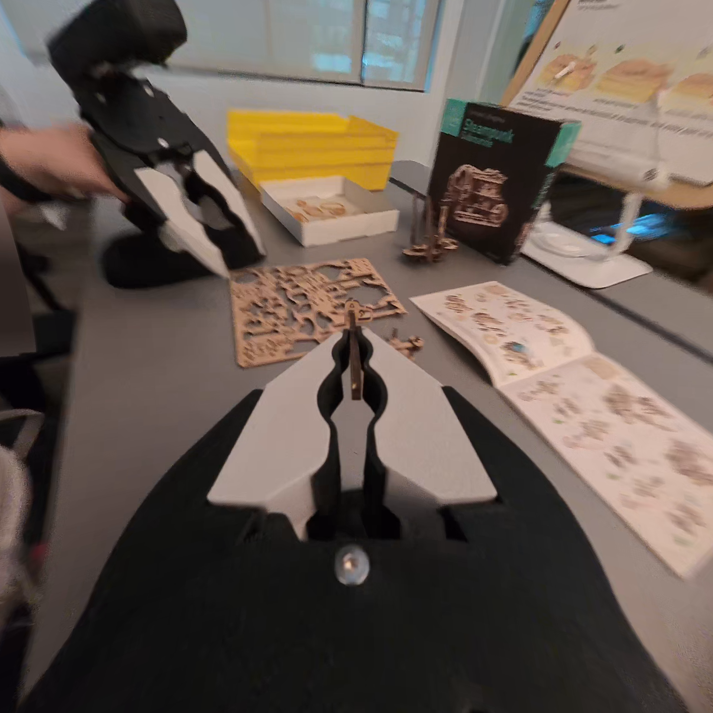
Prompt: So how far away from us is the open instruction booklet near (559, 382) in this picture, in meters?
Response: about 0.282m

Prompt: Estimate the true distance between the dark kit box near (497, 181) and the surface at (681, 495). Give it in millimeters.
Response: about 395mm

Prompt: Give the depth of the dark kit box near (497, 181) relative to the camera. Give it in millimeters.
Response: about 412mm

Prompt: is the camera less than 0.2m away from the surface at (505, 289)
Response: no

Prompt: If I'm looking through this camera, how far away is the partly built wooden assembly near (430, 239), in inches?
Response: about 15.3in

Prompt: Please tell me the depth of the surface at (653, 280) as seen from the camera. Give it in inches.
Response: about 18.0in

